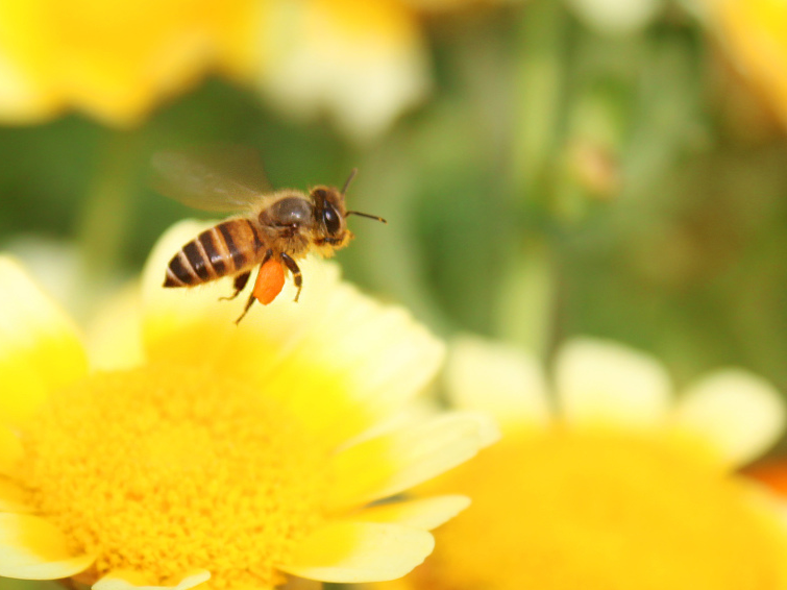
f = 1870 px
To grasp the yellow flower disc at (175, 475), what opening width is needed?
1.8 cm

